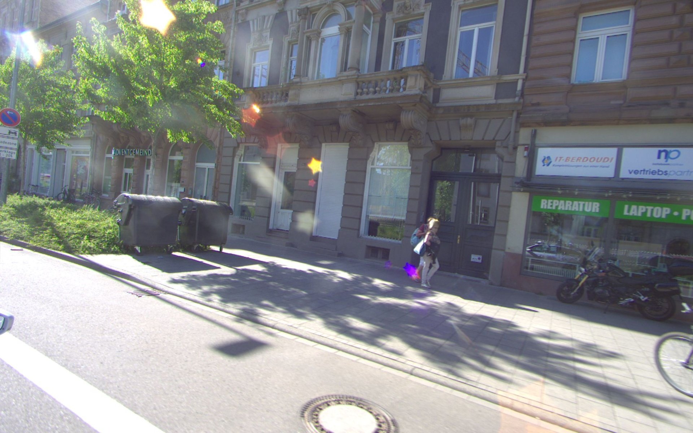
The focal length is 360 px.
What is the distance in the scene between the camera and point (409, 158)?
11.4 metres

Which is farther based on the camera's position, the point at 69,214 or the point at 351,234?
the point at 351,234

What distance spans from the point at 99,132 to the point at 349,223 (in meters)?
16.5

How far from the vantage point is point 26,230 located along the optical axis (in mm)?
9142

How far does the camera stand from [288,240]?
13.6 meters

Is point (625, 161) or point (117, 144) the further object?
point (117, 144)

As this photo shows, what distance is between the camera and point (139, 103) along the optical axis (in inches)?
401

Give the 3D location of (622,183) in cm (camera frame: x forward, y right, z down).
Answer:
(832, 640, -96)

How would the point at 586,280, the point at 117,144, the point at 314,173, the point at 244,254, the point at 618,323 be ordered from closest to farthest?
1. the point at 618,323
2. the point at 586,280
3. the point at 244,254
4. the point at 314,173
5. the point at 117,144

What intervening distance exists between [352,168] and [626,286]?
8040mm

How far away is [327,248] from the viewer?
41.2ft

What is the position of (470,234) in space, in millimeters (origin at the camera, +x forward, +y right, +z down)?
(10859, 3716, 239)

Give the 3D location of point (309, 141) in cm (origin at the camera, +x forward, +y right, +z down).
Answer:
(1297, -141, -296)

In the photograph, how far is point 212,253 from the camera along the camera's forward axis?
1022 cm

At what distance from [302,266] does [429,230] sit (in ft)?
11.5

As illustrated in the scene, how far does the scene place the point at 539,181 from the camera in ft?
30.2

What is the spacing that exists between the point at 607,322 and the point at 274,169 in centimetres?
1156

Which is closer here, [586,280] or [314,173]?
[586,280]

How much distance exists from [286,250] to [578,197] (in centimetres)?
872

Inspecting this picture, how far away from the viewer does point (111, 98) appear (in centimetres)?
1026

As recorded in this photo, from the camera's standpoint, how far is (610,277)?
760 cm

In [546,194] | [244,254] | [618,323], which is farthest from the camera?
[244,254]

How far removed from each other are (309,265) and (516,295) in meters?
5.34
